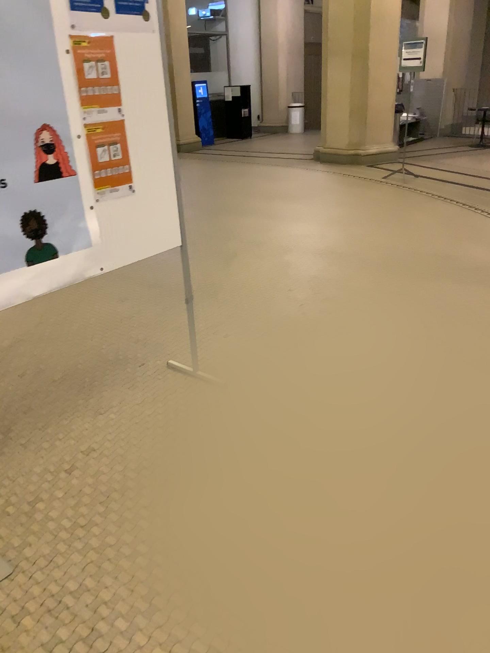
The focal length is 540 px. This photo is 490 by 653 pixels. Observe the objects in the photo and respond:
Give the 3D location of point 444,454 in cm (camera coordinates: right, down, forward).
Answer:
(82, 56, 223)

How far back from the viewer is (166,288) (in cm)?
420

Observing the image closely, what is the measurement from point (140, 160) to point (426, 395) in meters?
1.73

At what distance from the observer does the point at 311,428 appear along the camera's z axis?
2443mm

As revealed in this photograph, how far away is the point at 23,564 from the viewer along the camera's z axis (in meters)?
1.81

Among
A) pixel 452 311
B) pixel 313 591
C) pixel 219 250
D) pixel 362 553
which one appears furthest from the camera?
pixel 219 250

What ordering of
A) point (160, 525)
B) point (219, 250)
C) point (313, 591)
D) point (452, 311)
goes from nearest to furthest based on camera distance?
1. point (313, 591)
2. point (160, 525)
3. point (452, 311)
4. point (219, 250)

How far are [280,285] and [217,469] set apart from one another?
2.11m

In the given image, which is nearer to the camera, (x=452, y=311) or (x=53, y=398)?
(x=53, y=398)

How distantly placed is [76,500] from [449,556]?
1348mm

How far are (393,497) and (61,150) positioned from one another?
5.83ft

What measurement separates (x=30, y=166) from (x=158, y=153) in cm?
64

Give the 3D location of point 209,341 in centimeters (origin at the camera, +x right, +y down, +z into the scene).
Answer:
(-21, 14, 329)

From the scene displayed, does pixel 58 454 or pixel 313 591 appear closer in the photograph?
pixel 313 591

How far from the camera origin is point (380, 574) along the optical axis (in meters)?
1.71

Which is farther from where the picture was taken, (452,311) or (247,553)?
(452,311)

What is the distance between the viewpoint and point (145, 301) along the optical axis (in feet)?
13.0

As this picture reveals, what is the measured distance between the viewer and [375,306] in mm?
3686

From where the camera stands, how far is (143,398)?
2.74 metres

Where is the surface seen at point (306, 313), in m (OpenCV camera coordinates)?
(0.42, -0.04, 3.62)

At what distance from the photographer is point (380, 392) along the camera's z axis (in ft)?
8.84

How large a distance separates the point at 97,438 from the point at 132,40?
1.68 m

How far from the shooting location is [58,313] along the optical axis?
380cm
